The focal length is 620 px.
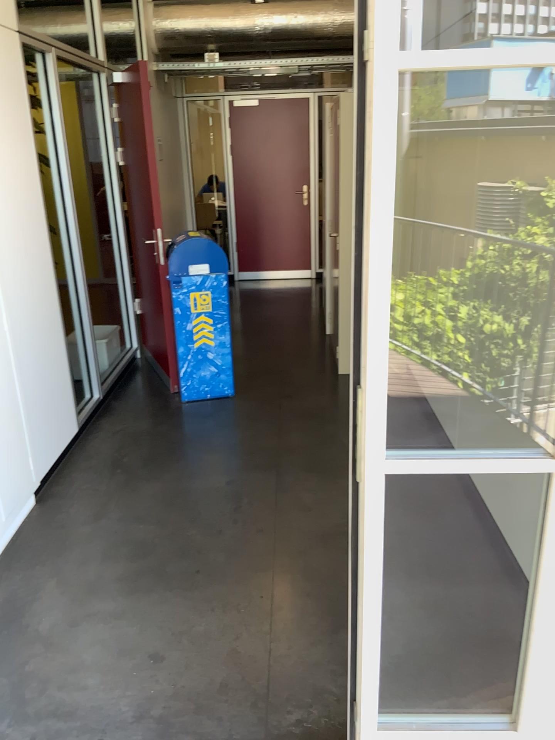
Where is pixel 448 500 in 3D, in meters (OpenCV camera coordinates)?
(0.79, 0.63, 2.83)

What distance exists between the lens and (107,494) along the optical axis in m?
3.03

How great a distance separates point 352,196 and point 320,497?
2018mm

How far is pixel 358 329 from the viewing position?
1.21m

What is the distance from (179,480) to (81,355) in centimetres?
105

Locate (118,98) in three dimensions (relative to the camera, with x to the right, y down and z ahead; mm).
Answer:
(-1145, -1914, 4488)

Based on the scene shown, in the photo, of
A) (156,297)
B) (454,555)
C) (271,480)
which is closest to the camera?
(454,555)

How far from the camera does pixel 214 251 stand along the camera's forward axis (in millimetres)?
3920

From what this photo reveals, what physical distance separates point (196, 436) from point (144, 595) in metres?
1.37

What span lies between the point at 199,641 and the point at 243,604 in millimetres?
227

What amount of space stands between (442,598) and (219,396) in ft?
7.34

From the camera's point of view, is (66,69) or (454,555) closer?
(454,555)

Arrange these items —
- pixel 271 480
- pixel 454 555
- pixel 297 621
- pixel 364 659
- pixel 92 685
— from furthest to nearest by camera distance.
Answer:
1. pixel 271 480
2. pixel 454 555
3. pixel 297 621
4. pixel 92 685
5. pixel 364 659

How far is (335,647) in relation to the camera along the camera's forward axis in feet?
6.82

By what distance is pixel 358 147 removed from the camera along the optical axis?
1.14 metres

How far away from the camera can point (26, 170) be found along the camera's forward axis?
2869mm

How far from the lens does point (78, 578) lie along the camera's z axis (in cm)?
244

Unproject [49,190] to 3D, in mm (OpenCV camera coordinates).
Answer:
(-1188, -895, 3234)

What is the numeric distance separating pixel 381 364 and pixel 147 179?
9.72ft

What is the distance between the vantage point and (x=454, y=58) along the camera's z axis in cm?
104

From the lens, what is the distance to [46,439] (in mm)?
3098

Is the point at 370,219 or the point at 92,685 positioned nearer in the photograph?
the point at 370,219
